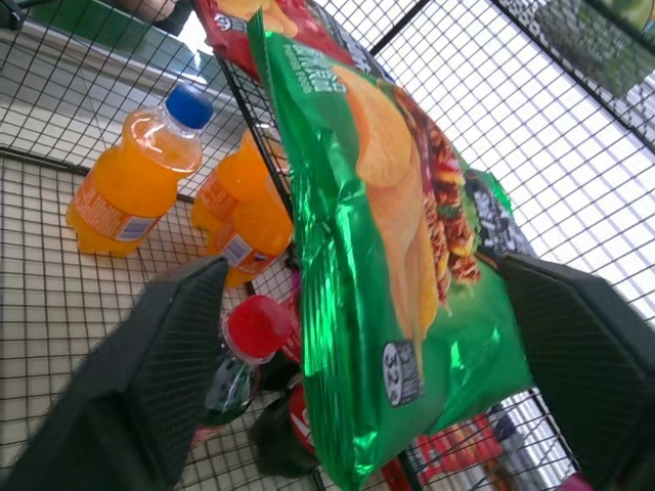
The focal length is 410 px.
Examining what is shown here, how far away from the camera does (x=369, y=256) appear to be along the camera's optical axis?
102 mm

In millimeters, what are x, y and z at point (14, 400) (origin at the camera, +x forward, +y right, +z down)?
(240, -186, 94)

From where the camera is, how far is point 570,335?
0.075 meters

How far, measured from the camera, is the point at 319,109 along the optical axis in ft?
0.394

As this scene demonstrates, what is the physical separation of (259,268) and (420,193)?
26.9 centimetres

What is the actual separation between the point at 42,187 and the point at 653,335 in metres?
0.409

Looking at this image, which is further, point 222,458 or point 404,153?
point 222,458

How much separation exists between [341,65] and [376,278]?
90 mm

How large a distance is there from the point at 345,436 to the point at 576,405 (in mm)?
46

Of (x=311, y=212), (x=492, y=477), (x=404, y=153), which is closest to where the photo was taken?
(x=311, y=212)

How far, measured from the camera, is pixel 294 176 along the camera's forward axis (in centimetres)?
11.5

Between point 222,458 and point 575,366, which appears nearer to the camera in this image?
point 575,366

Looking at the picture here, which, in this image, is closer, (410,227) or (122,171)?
(410,227)

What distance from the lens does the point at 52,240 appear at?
320mm

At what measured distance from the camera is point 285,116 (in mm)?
121

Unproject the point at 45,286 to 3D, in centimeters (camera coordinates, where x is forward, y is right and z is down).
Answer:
(29.4, -20.5, 3.1)

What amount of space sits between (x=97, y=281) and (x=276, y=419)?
18.2 cm

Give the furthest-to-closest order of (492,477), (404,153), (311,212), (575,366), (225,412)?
(492,477) → (225,412) → (404,153) → (311,212) → (575,366)

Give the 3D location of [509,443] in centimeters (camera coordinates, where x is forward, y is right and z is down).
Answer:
(53.3, 25.0, 26.6)

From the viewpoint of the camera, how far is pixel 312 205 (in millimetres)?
109

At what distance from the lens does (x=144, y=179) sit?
0.286 m

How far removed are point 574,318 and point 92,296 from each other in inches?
13.19

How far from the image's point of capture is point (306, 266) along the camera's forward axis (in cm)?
10.5
